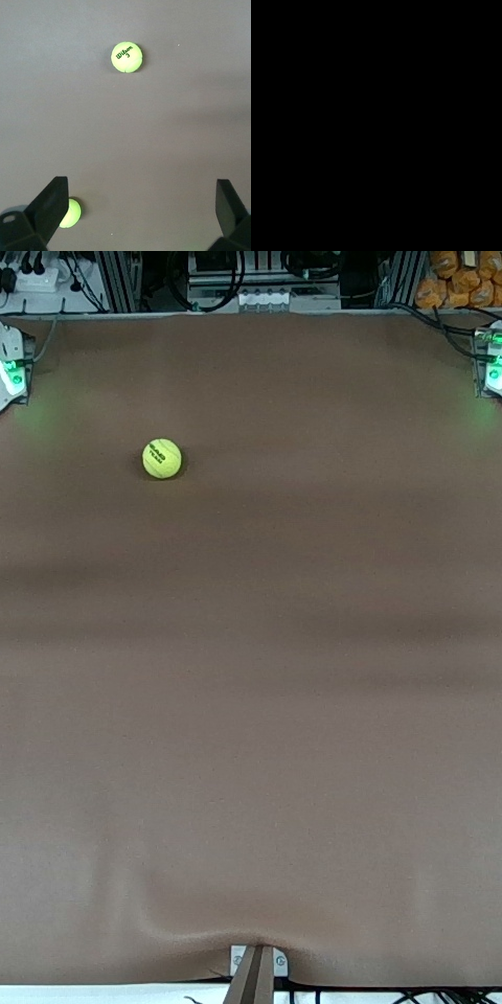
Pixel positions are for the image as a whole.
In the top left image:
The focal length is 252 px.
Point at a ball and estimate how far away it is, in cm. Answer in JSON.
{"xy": [126, 57], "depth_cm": 54.1}
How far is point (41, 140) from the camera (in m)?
0.635
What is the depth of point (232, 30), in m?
0.589
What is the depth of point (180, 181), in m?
0.654
